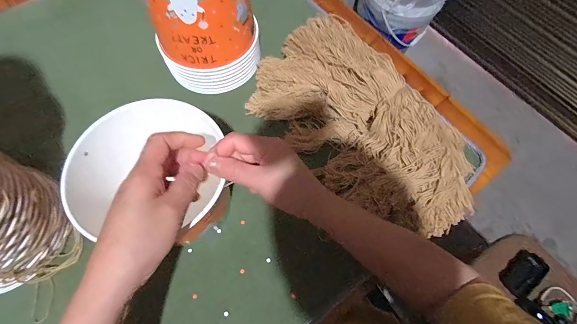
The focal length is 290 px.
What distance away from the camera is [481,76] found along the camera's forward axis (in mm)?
1387

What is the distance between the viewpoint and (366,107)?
441mm

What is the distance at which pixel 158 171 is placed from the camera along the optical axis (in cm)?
23.8

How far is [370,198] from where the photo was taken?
0.396 m

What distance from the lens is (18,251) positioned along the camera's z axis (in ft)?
1.112

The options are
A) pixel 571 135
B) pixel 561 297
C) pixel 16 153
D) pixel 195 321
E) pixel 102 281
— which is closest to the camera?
pixel 102 281

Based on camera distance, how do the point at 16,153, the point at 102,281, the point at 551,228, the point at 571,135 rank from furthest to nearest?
1. the point at 571,135
2. the point at 551,228
3. the point at 16,153
4. the point at 102,281

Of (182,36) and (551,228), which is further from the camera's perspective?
(551,228)

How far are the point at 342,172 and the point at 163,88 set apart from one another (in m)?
0.343

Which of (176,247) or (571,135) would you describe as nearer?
(176,247)

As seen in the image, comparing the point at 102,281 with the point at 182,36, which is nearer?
the point at 102,281

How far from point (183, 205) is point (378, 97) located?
314 millimetres

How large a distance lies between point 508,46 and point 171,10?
149.0 centimetres

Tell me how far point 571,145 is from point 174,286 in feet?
5.539

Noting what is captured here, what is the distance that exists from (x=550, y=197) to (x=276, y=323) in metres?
1.351

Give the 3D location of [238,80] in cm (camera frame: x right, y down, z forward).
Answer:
(-8.6, -14.1, 50.1)

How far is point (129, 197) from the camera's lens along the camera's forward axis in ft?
0.724

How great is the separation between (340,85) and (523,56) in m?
1.301

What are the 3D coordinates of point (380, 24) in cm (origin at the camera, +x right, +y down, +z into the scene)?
(37.6, -56.1, 118.6)

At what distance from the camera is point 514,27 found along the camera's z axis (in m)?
1.211

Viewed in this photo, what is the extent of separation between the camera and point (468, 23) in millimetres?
1358

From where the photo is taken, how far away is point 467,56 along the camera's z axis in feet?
4.753

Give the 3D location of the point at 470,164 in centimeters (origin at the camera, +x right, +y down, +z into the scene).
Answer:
(28.4, 0.4, 45.3)
